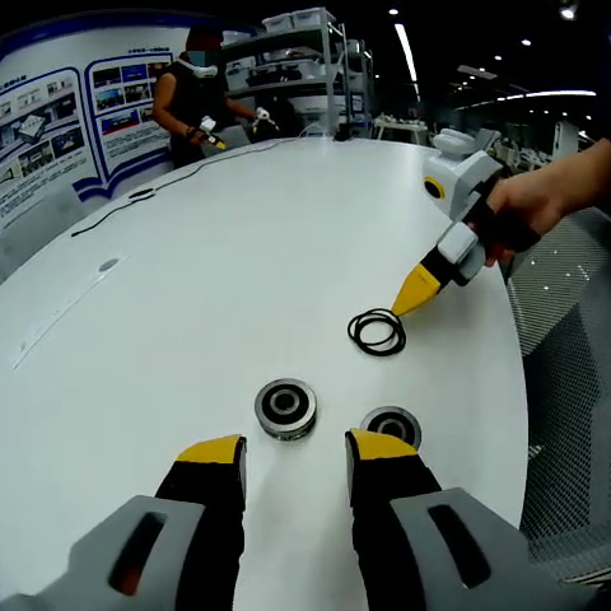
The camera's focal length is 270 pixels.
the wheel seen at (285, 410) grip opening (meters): 0.040
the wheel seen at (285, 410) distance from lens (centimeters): 16.8
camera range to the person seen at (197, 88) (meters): 0.977
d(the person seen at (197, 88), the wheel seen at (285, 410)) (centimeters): 154.3
